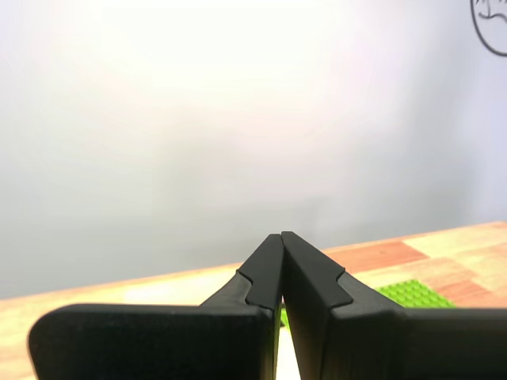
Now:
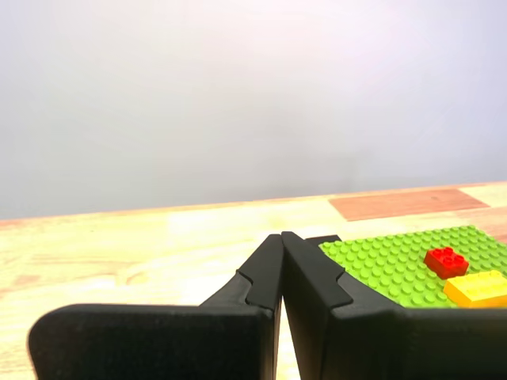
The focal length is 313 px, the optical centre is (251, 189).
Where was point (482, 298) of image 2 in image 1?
hidden
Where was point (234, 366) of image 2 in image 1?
on the gripper
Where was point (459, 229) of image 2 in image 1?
[405, 283]
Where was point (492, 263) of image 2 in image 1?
hidden
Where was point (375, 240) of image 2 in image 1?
hidden
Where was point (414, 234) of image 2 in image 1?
hidden
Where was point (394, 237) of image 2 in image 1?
hidden
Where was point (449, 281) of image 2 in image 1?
hidden
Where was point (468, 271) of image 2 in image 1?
hidden
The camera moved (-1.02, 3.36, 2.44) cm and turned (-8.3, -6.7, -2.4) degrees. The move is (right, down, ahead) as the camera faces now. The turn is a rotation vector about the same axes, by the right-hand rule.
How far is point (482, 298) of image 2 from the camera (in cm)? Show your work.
Same point in image 1: hidden, so can't triangulate
Depth ~ 30.5 cm
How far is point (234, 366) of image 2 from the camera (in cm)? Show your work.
Same point in image 1: it moves with the camera, so can't triangulate
Depth ~ 3.6 cm
